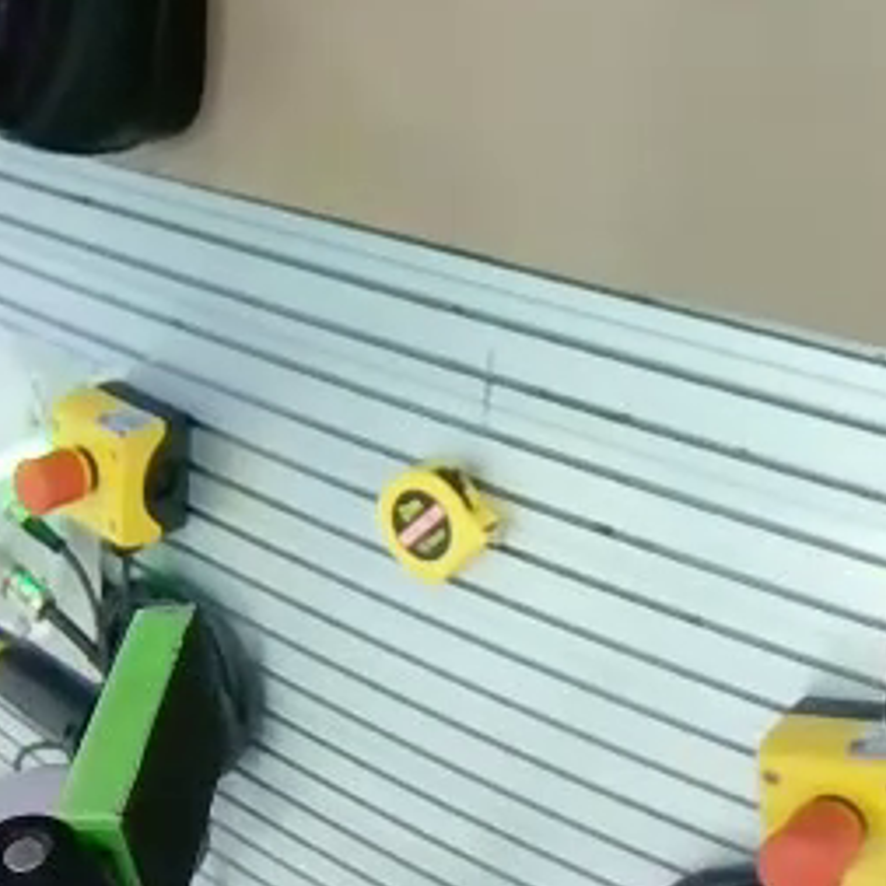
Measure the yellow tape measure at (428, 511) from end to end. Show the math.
Real span ≈ 5.5 cm
Opposite edges: (404, 477), (464, 563)
Span in the image = √((464 − 404)² + (563 − 477)²) = 105 px
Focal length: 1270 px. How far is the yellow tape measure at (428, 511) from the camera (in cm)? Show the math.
Depth = focal length × real span / span in the image = 1270 × 5.5 / 105 = 66.5 cm
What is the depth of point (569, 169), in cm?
43.8
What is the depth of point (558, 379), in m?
0.619
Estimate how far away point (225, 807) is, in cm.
83.2
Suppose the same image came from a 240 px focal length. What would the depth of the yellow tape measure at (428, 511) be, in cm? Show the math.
Depth = focal length × real span / span in the image = 240 × 5.5 / 105 = 12.6 cm
